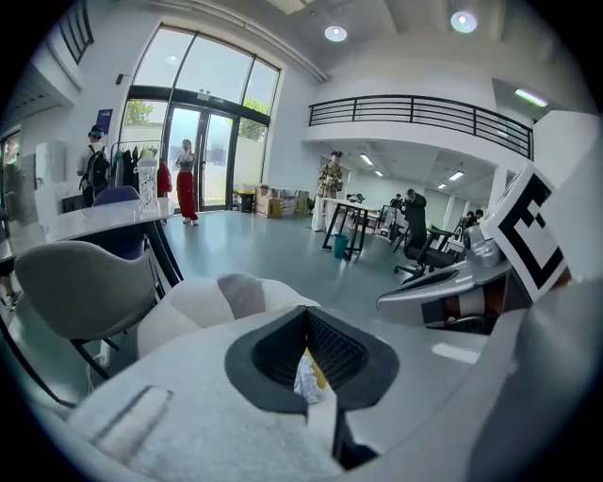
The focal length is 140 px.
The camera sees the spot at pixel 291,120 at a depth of 3.31 m.
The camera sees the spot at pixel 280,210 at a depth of 3.38 m.
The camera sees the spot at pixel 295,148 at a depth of 3.78 m.
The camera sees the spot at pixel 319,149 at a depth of 4.50 m.
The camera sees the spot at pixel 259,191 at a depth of 3.26 m.
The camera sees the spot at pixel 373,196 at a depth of 5.63 m.
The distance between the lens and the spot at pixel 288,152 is 3.68 m.
